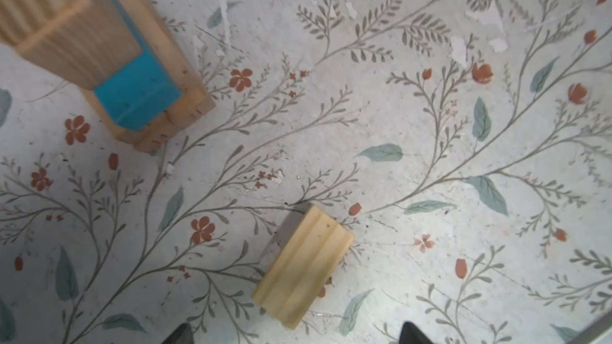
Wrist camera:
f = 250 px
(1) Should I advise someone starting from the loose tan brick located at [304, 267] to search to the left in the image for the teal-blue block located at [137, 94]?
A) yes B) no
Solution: A
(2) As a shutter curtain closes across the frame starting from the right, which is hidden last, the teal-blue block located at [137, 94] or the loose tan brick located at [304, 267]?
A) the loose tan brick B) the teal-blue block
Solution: B
